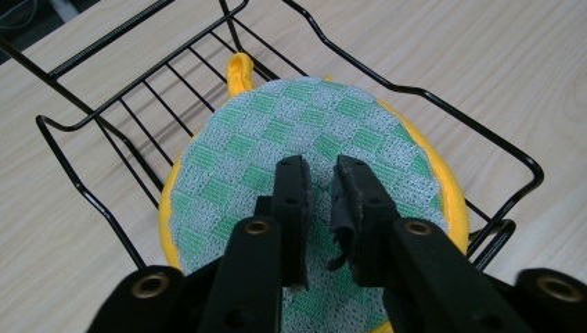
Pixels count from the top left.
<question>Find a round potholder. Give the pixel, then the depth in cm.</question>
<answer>(316, 129), 12.2 centimeters</answer>
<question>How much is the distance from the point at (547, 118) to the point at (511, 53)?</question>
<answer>5.2 centimeters</answer>
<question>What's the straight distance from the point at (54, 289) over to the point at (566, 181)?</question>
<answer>29.5 centimeters</answer>
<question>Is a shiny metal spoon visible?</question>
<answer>nope</answer>
